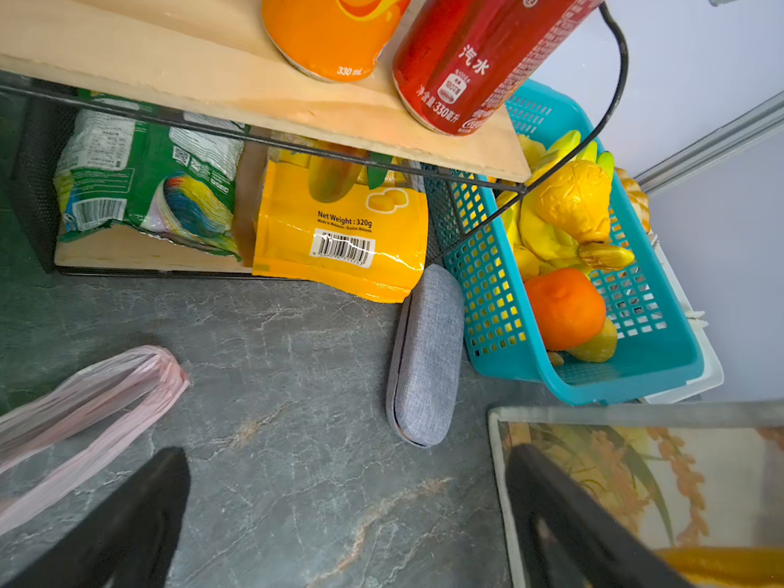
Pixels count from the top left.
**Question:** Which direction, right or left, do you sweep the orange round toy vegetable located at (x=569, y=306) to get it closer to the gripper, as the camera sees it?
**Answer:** left

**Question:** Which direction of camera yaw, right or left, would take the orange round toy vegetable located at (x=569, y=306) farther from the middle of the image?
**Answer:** left

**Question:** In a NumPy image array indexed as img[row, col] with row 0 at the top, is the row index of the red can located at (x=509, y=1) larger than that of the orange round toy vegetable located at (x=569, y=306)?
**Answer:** no

